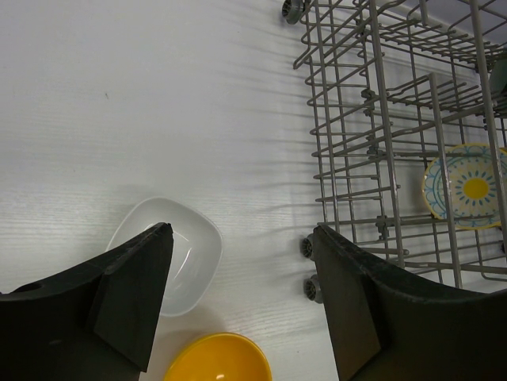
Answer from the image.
How far forward must the end effector still travel before its fingertips come level with the white bowl near (x=198, y=238)?
9.3 cm

What's the left-right separation from the fingertips to the rack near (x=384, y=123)?
right: 12.5 cm

In which direction and by how much should the end effector translate sideways to align with the white bowl near (x=198, y=238)?
left: 5.6 cm

The orange-yellow bowl near (x=224, y=356), relative to the gripper: left side or right side?
left

Give the along-axis distance from the fingertip plane to the rack.
14.8 cm

